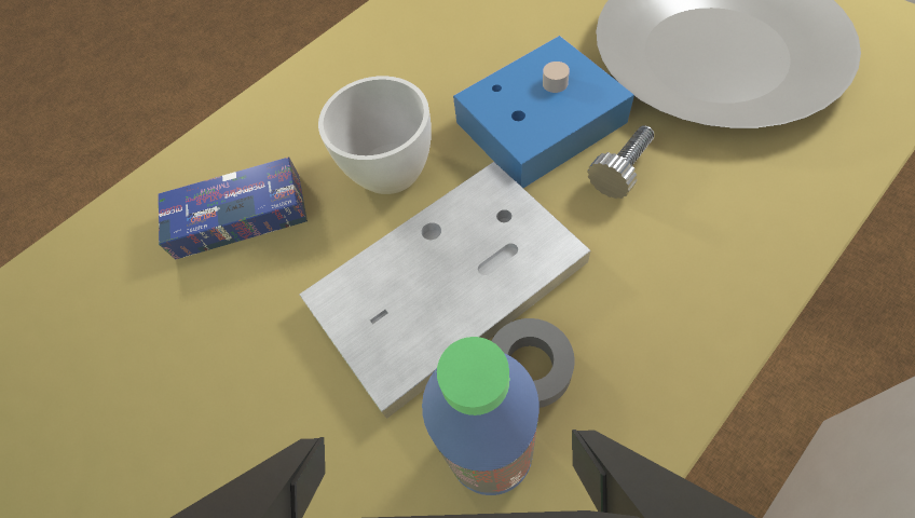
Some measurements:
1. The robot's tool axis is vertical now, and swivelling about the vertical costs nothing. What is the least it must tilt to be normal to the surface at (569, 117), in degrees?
0
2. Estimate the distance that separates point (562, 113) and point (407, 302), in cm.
21
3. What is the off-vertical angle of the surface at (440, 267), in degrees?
90
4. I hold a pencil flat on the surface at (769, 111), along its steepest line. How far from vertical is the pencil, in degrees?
63
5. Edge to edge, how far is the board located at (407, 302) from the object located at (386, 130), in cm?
3
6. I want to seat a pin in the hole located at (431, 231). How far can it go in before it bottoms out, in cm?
1
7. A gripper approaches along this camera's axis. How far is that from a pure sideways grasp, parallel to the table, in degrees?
60
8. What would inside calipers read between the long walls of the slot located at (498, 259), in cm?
1
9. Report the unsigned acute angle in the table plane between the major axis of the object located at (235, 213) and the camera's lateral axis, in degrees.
16
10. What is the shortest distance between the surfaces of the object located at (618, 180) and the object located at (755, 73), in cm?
2
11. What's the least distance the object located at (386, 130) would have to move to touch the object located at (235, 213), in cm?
4
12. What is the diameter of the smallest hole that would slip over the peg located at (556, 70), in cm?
2
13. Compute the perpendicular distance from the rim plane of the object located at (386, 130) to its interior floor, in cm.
6
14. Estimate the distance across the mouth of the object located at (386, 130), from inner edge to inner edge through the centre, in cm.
8
